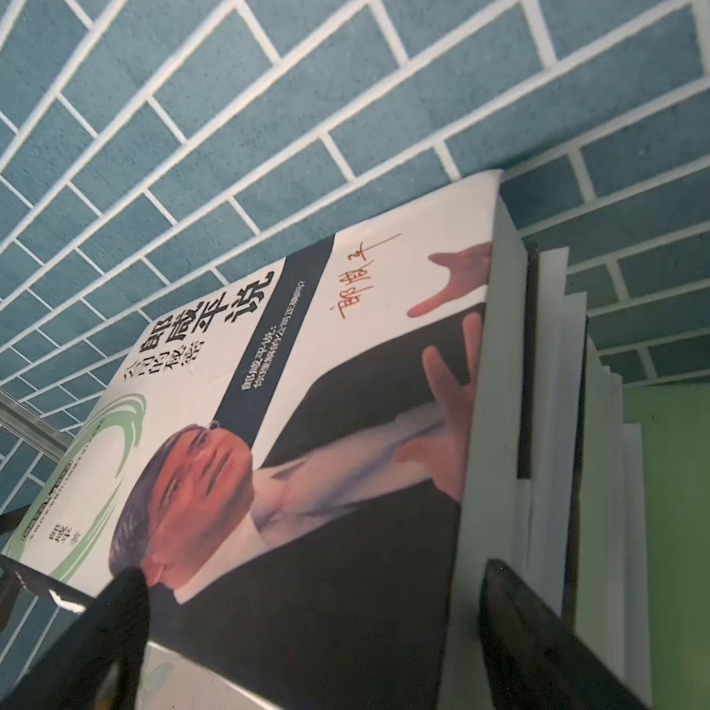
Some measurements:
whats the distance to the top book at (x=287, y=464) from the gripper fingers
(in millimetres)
Around 54 millimetres.
